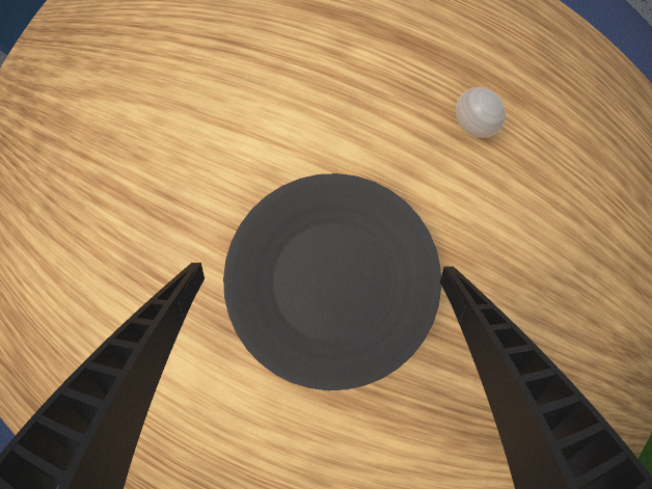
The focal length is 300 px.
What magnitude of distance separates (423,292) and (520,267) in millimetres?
100

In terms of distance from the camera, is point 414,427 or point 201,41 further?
point 201,41

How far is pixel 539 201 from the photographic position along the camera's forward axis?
228 mm

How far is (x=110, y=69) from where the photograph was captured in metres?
0.241

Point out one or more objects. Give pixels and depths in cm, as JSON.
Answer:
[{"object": "plate", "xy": [332, 281], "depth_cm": 22.2}, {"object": "ball", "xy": [480, 112], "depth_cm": 19.5}]

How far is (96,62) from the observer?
243 mm

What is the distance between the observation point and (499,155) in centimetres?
23.1

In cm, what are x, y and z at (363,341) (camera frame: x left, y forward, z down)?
(-2.8, 21.6, 7.1)

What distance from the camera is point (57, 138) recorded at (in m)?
0.237

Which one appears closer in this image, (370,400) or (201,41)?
(370,400)

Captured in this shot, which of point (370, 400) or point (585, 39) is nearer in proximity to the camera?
point (370, 400)

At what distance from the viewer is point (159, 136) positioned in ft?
0.770

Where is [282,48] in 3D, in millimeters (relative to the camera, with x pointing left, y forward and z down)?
(40, 239, -181)

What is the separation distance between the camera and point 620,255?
224mm

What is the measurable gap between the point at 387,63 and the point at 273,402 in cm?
30.6

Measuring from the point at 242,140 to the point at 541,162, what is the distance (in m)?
0.272

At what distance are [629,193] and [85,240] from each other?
594 mm

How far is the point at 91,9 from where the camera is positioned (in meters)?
0.251
